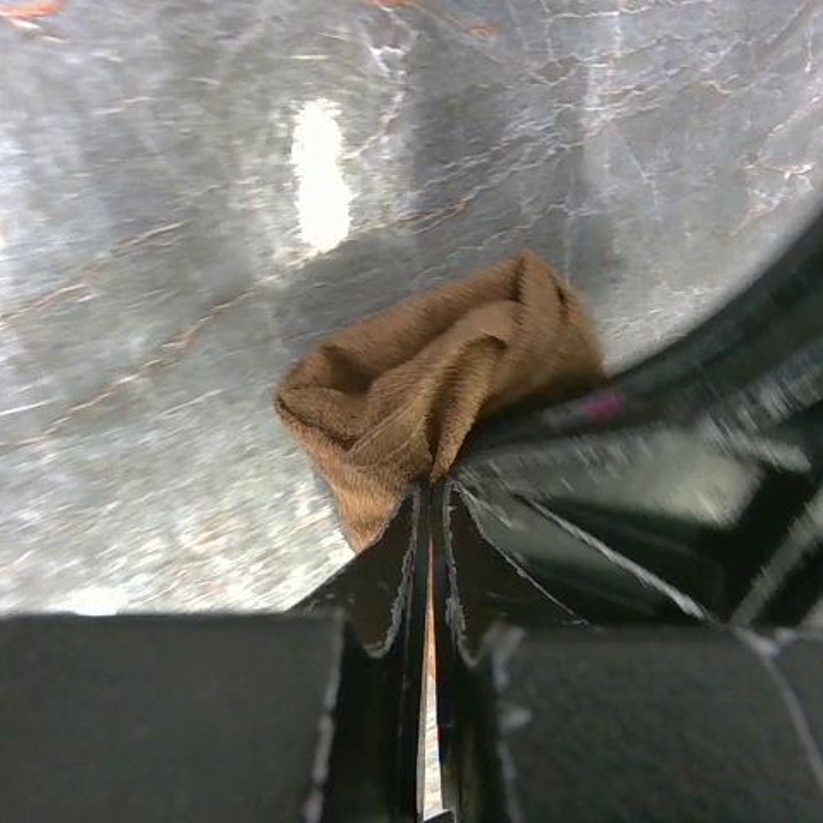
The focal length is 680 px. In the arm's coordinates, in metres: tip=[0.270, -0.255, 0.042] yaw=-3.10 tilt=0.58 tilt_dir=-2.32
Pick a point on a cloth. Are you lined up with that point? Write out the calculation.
Cloth: pixel (383, 402)
Going straight down, the gripper lands at: (378, 428)
Offset right in the picture ~ -0.006 m
Offset up in the picture ~ 0.020 m
Picture right, in the arm's axes = (cos(yaw), sin(yaw)) = (cos(-3.10), sin(-3.10)) = (-0.999, -0.042)
Picture up, in the arm's axes = (-sin(yaw), cos(yaw)) = (0.042, -0.999)
Move = offset right * picture right + offset up * picture up = -0.006 * (-0.999, -0.042) + 0.020 * (0.042, -0.999) = (0.007, -0.020) m
Target = tip + move = (0.270, -0.255) + (0.007, -0.020) = (0.277, -0.275) m
Length of the move = sqrt(0.007**2 + (-0.020)**2) = 0.021 m
Lined up (within 0.02 m)? 0.021 >= 0.02, so no
